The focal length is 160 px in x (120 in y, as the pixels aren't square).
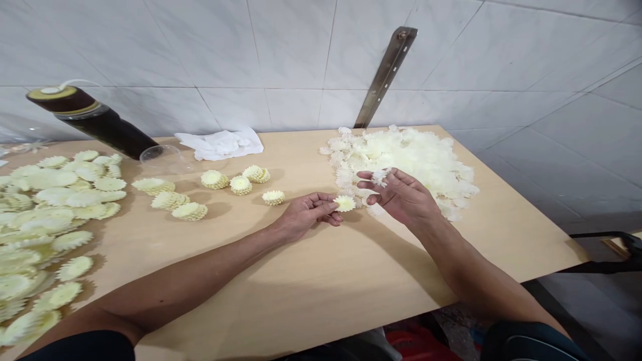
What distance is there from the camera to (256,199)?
1.179 feet

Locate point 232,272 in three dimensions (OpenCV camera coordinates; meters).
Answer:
(-0.127, 0.184, 0.240)

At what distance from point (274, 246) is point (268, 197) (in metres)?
0.124

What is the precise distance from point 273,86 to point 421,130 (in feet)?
1.595

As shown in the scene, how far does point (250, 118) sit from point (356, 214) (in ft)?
1.497

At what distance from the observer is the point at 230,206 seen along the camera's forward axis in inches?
13.58

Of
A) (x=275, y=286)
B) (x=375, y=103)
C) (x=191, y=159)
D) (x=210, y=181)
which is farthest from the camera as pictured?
(x=375, y=103)

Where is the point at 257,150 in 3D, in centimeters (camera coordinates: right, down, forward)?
(-16.5, -11.3, 44.4)

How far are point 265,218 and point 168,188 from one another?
0.223m

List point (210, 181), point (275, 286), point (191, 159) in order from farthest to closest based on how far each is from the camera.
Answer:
point (191, 159)
point (210, 181)
point (275, 286)

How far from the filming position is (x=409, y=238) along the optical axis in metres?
0.333

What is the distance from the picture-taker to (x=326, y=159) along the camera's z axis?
45.4cm

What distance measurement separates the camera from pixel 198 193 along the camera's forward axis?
1.181 ft

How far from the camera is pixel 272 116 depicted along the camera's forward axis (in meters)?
0.470

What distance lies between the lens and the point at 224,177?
36.5cm

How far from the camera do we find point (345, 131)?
0.524m

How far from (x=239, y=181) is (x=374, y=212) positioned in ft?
1.026

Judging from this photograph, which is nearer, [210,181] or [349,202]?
[349,202]

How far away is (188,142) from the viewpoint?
1.337 ft

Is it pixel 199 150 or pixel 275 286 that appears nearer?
pixel 275 286

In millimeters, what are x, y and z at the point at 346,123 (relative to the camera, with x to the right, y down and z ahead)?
(106, -266, 556)

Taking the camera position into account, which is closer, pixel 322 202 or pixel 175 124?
pixel 322 202

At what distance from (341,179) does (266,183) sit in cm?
18.6
